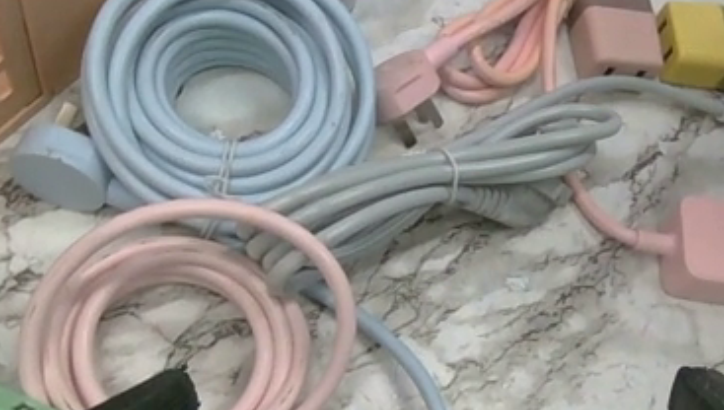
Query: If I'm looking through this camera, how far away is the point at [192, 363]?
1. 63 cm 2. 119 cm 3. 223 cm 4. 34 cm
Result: 4.
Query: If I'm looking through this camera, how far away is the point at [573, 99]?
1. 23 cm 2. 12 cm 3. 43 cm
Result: 3.
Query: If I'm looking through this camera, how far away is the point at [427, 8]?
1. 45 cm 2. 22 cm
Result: 1.
